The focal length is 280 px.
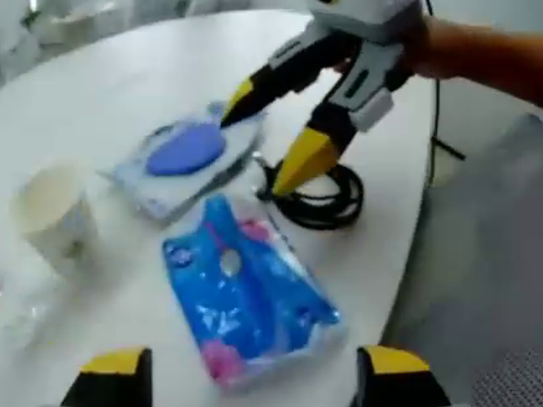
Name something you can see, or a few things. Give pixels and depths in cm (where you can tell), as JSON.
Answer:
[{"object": "blue-and-pink packet", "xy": [248, 292], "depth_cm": 18.0}, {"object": "paper cup", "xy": [59, 208], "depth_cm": 14.4}, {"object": "coiled black cable", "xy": [330, 200]}, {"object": "grey mesh chair", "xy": [529, 305]}, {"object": "white table", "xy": [137, 71], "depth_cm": 52.5}]

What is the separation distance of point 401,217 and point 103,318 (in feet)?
1.023

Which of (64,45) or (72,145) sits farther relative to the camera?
(64,45)

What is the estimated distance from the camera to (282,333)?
0.516ft

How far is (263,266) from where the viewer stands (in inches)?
7.64

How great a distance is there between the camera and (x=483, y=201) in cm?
22.9

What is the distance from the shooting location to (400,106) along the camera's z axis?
54.8 cm

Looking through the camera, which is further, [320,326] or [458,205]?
[458,205]

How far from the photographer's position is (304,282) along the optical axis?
0.204 metres

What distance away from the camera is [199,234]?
0.213 m

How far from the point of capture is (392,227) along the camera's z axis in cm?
27.9

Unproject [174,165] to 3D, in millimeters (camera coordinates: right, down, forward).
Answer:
(-104, -43, 285)

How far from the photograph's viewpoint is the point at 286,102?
45.2 centimetres

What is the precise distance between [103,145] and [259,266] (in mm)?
281

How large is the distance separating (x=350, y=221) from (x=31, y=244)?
27.5cm

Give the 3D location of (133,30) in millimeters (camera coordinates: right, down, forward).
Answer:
(-576, -781, 933)

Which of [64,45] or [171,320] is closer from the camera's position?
[171,320]

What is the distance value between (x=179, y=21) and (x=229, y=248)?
1315mm
